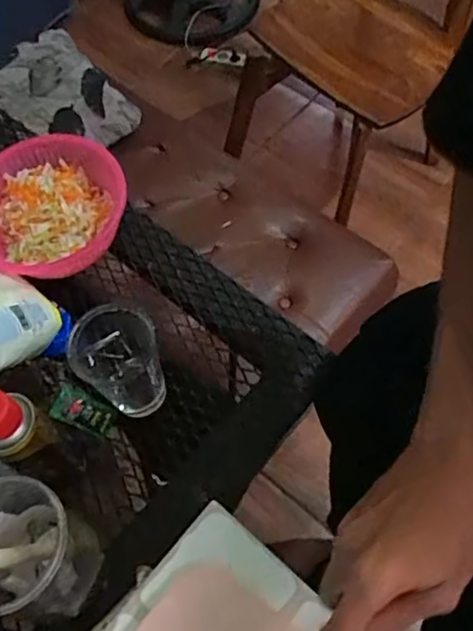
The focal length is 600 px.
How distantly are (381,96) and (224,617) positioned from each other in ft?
3.826

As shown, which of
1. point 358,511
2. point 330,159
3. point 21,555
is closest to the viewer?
point 358,511

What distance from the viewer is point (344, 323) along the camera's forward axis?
3.538 feet

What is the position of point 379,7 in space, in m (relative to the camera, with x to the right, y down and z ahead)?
(0.347, -0.745, 1.432)

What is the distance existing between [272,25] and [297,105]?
1.889 feet

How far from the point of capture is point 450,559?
336 mm

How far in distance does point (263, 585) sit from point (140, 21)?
6.619ft

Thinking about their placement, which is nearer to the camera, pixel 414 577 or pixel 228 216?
pixel 414 577

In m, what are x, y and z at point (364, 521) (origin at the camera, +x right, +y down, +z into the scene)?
(0.073, 0.117, 0.355)

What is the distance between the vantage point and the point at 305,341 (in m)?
0.681

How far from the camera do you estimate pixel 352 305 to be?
1.092 meters

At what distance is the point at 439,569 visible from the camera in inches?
13.19

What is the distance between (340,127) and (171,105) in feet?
1.776

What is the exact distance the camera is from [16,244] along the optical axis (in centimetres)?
72.0

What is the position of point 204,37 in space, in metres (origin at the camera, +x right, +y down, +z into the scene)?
(-0.107, -0.941, 1.989)

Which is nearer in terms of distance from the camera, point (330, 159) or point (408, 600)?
point (408, 600)

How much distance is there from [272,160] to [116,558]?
4.642ft

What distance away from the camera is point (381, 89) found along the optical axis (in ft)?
4.284

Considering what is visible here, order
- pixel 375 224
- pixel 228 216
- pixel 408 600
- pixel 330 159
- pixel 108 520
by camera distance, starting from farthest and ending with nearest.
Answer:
1. pixel 330 159
2. pixel 375 224
3. pixel 228 216
4. pixel 108 520
5. pixel 408 600

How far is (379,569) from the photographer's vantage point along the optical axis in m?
0.333

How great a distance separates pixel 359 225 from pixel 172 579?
1.397 meters

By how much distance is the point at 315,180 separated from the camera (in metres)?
1.833

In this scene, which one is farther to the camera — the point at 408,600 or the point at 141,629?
the point at 141,629
